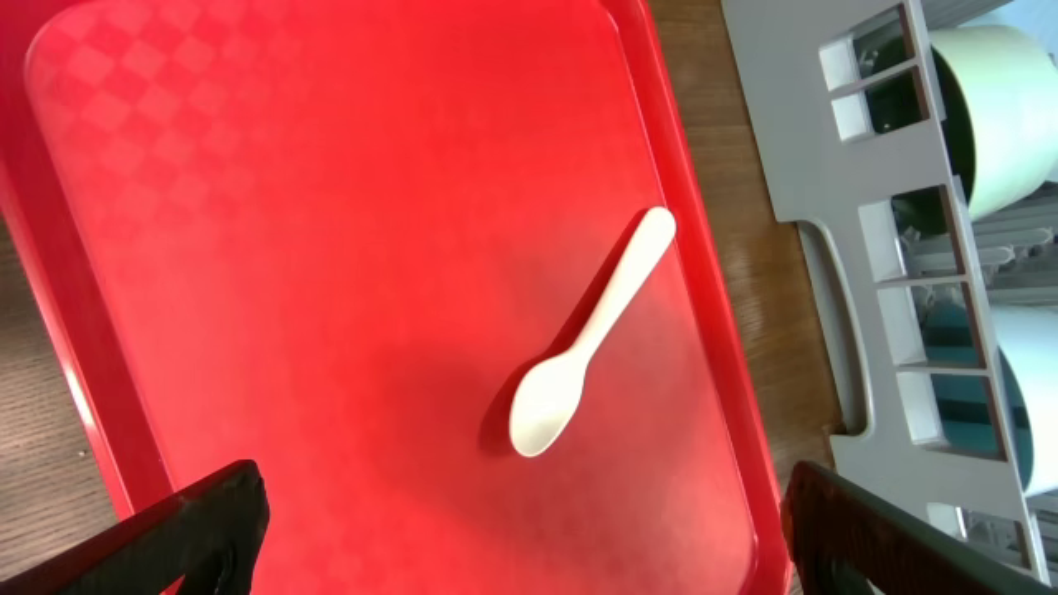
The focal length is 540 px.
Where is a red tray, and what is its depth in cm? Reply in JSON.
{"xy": [328, 187], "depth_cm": 23.4}
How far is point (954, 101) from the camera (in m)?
0.26
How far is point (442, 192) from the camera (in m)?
0.26
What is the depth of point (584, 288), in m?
0.29
